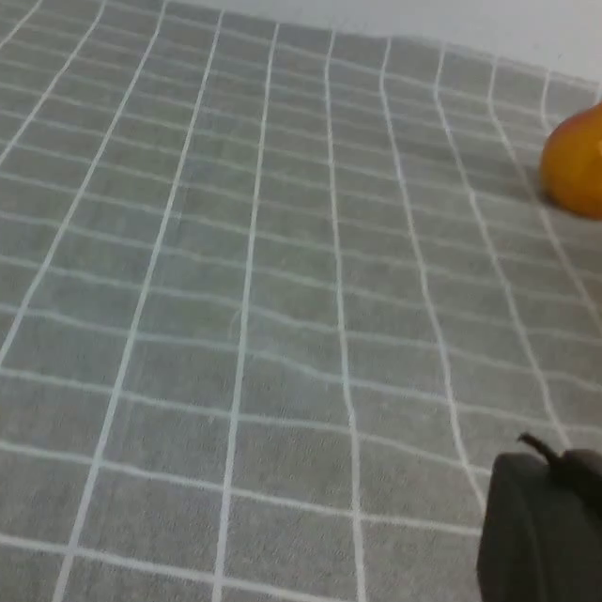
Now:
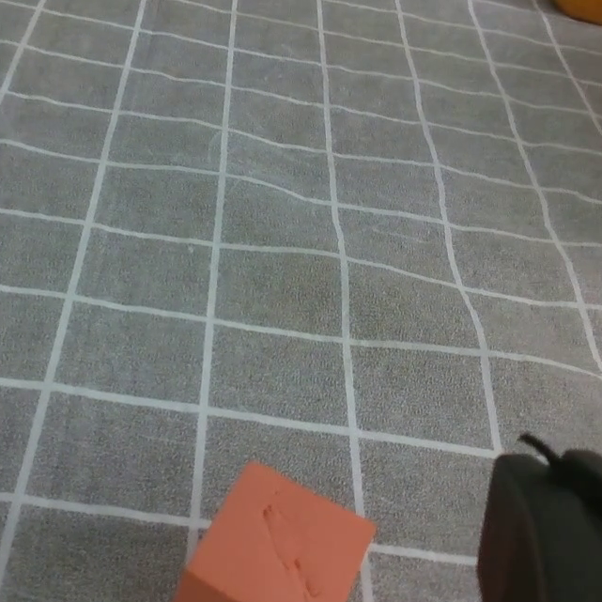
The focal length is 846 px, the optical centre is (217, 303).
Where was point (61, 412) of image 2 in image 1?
[83, 577]
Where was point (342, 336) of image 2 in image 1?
[352, 510]
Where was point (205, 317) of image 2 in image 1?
[222, 487]
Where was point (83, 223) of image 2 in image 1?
[111, 391]
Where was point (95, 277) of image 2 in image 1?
[120, 443]
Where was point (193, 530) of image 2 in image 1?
out of view
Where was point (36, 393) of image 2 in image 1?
[60, 556]
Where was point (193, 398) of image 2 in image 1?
[209, 567]
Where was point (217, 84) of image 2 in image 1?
[239, 266]
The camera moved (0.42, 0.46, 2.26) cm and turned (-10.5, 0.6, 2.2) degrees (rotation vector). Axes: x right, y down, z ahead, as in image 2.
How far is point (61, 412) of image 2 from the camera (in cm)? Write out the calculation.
Match in image 1: (83, 577)
Lens distortion: small
Corrected for the turn = (83, 577) rotated by (10.5, -0.6, -2.2) degrees = (87, 419)
Shift in x = 87 - 61 = 26 px
Pixels from centre = 87 - 217 = -130 px
Depth = (focal length · move right - pixels from centre · move ahead) / shift = (846 · 0.42 - (-130) · 2.26) / 26 = (355.32 - (-293.8)) / 26 = 649.12 / 26 = 25.0 cm
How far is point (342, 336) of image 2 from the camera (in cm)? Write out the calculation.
Match in image 1: (352, 510)
Lens distortion: small
Corrected for the turn = (352, 510) rotated by (10.5, -0.6, -2.2) degrees = (344, 346)
Shift in y = 346 - 336 = 10 px
Pixels from centre = 346 - 303 = 43 px
Depth = (focal length · move down - pixels from centre · move ahead) / shift = (846 · 0.46 - 43 · 2.26) / 10 = (389.16 - 97.18) / 10 = 291.98 / 10 = 29.2 cm
